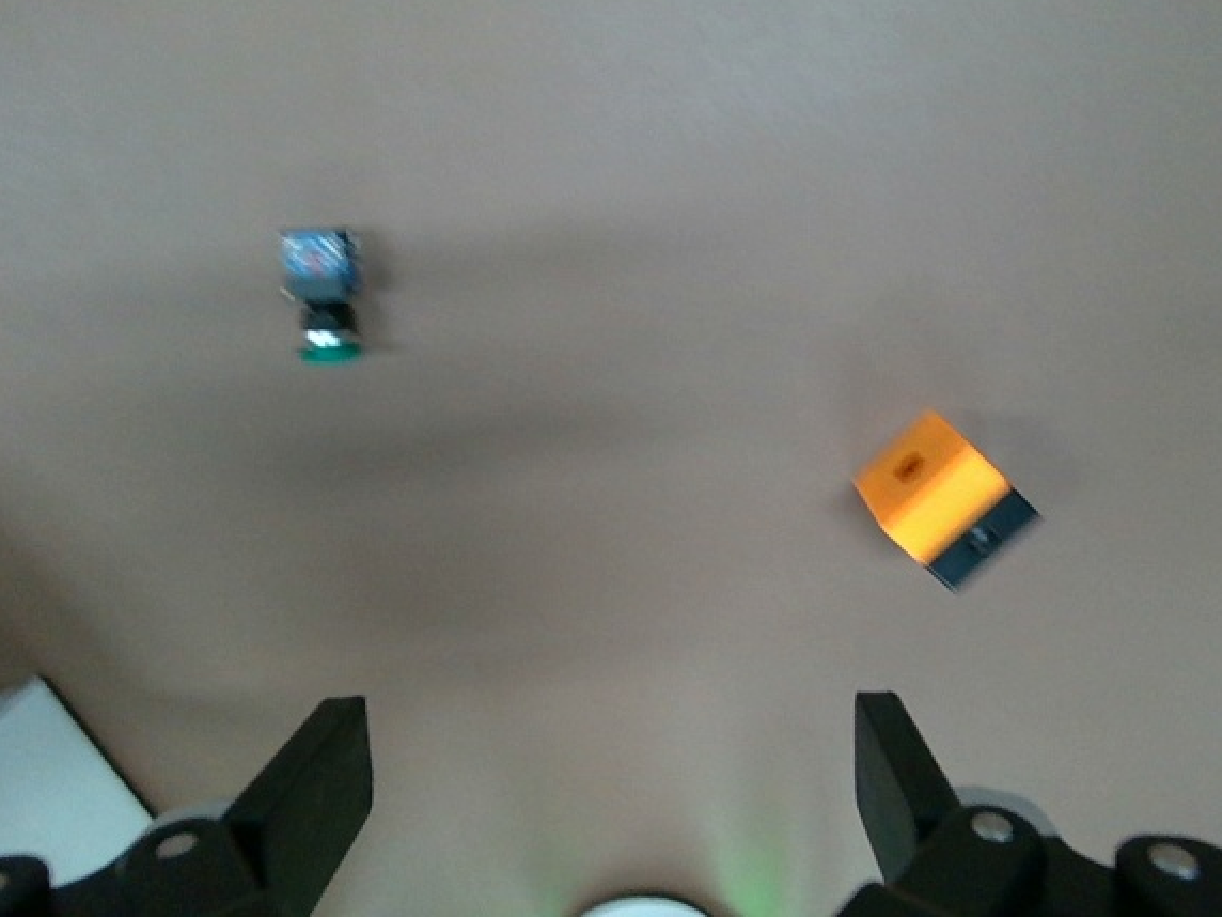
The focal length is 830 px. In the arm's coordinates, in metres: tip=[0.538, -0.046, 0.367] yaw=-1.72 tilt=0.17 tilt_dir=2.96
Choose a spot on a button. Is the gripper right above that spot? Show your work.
Button: pixel (321, 289)
Spot straight below the gripper: (646, 332)
Gap right in the picture ≈ -0.188 m
Gap up in the picture ≈ 0.034 m
Picture right, in the arm's axes = (cos(yaw), sin(yaw)) = (cos(-1.72), sin(-1.72)) = (-0.149, -0.989)
Picture up, in the arm's axes = (-sin(yaw), cos(yaw)) = (0.989, -0.149)
Move = gap right × picture right + gap up × picture up = -0.188 × (-0.149, -0.989) + 0.034 × (0.989, -0.149) = (0.062, 0.181) m
New position = tip + move = (0.538, -0.046) + (0.062, 0.181) = (0.600, 0.135) m
Length of the move = √(0.062² + 0.181²) = 0.191 m
Lined up (within 0.02 m)? 0.191 ≥ 0.02, so no
